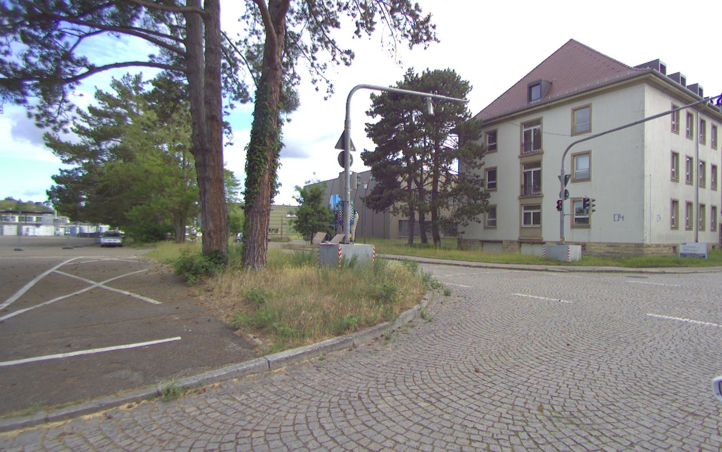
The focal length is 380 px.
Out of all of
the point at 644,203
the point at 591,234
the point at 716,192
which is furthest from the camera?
the point at 716,192

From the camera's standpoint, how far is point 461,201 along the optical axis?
108ft

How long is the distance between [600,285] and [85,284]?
13512mm

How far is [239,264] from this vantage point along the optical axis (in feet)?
34.7

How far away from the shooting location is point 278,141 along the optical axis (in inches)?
427

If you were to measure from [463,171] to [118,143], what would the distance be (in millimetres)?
35705

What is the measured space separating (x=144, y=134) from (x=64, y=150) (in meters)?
8.52

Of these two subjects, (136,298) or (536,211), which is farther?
(536,211)

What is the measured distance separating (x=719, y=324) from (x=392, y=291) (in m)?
5.58

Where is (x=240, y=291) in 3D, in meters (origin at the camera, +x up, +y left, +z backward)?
(-1.16, 2.23, -7.00)

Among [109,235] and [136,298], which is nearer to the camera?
[136,298]

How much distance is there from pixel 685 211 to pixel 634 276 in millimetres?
23869

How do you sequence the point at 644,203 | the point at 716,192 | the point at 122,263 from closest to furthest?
the point at 122,263 < the point at 644,203 < the point at 716,192

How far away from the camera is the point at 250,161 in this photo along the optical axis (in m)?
10.4

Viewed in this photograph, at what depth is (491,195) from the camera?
1408 inches

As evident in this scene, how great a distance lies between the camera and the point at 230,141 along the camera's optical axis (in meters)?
16.6

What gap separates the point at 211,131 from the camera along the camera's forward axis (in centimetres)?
1031

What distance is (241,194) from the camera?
1065cm

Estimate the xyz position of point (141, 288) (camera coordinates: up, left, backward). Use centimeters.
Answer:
(-133, 491, -848)

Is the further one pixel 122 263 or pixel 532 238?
pixel 532 238

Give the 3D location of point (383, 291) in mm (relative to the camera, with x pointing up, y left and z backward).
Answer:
(-1266, -459, -7596)

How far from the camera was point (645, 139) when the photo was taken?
25966 mm

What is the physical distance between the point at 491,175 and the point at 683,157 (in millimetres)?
15626
